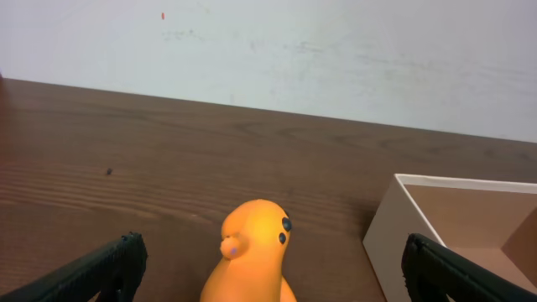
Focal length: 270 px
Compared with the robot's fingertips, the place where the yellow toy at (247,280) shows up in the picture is lower.
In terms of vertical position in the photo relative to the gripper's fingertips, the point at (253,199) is further up.
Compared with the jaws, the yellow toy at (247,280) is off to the left.
